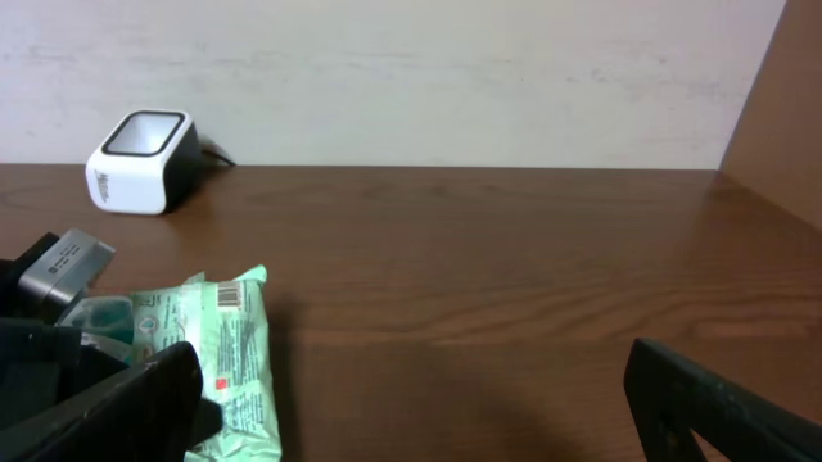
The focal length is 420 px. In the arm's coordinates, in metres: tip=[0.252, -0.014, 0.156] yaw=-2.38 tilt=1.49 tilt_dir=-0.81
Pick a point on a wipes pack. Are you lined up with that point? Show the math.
Wipes pack: pixel (226, 353)
Spot straight below the gripper: below the image
Error right in the image ≈ -0.102 m
Error up in the image ≈ 0.106 m
Image right, in the arm's axes = (cos(yaw), sin(yaw)) = (cos(-2.38), sin(-2.38)) = (-0.724, -0.690)
Image up, in the arm's axes = (-sin(yaw), cos(yaw)) = (0.690, -0.724)
Move = error right * image right + error up * image up = -0.102 * (-0.724, -0.690) + 0.106 * (0.690, -0.724) = (0.147, -0.006) m
Target = tip + move = (0.252, -0.014) + (0.147, -0.006) = (0.399, -0.020) m
Length of the move = sqrt(0.147^2 + (-0.006)^2) = 0.147 m
Lined up (within 0.02 m)? 0.147 >= 0.02, so no
